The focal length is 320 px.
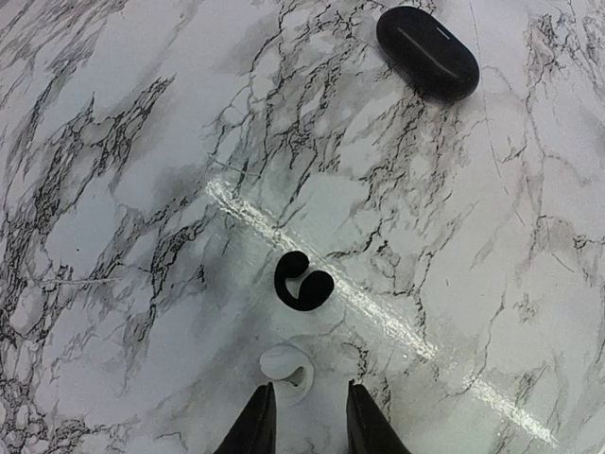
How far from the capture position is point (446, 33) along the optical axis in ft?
0.461

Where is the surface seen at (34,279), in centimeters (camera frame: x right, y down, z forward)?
(-16.2, 2.7, 13.9)

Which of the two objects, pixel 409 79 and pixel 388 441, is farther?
pixel 409 79

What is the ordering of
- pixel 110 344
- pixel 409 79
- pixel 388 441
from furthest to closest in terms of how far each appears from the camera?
pixel 409 79, pixel 110 344, pixel 388 441

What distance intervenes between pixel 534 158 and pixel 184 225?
0.199 meters

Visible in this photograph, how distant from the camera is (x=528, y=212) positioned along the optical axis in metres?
0.149

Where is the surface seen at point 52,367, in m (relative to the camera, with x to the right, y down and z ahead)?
(-0.148, 0.077, 0.132)

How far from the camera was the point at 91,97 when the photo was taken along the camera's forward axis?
15.7 cm

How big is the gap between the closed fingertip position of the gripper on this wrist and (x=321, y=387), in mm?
46

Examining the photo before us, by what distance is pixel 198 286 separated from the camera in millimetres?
141

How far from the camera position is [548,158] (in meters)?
0.155

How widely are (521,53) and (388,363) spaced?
0.730ft

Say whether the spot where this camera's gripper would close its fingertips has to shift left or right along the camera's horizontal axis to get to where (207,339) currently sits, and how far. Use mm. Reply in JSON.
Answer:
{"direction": "left", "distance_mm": 48}

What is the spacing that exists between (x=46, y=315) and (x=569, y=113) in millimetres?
359

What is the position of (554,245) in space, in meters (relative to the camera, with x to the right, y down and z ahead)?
(0.142, 0.007, 0.146)

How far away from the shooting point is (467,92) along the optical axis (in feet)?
0.473

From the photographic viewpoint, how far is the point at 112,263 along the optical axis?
142 mm

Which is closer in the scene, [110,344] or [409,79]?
[110,344]

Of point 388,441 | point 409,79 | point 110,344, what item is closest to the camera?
point 388,441

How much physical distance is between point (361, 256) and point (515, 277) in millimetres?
86

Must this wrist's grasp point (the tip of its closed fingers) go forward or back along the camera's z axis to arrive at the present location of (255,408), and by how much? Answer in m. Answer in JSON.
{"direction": "back", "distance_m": 0.017}

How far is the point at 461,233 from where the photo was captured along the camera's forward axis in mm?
147

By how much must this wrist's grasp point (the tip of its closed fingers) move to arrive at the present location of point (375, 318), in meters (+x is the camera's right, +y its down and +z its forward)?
(0.030, -0.014, 0.047)

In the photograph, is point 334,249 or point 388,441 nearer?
point 388,441

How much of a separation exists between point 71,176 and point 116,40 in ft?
0.331

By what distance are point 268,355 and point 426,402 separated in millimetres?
80

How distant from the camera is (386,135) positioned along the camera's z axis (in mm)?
154
